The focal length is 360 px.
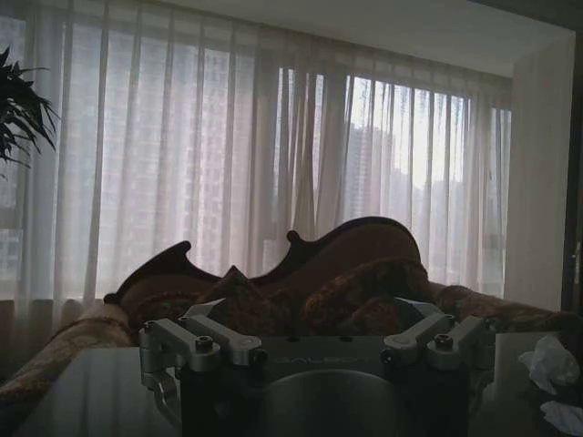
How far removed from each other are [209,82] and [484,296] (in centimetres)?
203.1

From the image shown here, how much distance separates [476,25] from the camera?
205.9 centimetres

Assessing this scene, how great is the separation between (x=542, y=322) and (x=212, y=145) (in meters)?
1.99

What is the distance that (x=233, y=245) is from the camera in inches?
94.78

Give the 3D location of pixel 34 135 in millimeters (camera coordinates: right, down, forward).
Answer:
(-1247, -422, 1724)

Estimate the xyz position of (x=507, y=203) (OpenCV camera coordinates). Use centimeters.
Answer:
(149.3, -12.9, 245.1)

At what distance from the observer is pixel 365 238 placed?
6.447 ft

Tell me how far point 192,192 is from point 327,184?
3.124ft

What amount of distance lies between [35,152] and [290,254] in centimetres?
160.1

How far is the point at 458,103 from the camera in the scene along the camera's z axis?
294.3 cm

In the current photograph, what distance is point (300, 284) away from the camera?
1846 mm

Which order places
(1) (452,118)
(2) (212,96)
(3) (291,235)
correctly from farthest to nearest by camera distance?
(1) (452,118)
(2) (212,96)
(3) (291,235)

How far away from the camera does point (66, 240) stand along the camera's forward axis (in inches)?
83.49

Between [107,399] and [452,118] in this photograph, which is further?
[452,118]

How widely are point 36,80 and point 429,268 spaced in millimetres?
2929

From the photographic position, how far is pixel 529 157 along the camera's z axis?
90.87 inches

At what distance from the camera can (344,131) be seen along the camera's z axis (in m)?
2.66

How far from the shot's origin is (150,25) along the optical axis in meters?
2.24

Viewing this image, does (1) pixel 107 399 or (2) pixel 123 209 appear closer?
(1) pixel 107 399

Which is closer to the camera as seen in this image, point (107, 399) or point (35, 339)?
point (107, 399)

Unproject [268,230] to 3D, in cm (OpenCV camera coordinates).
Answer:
(-16.1, 5.9, 247.5)

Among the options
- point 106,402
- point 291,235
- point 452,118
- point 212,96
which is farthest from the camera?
point 452,118

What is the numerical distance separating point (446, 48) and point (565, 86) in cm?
74.2
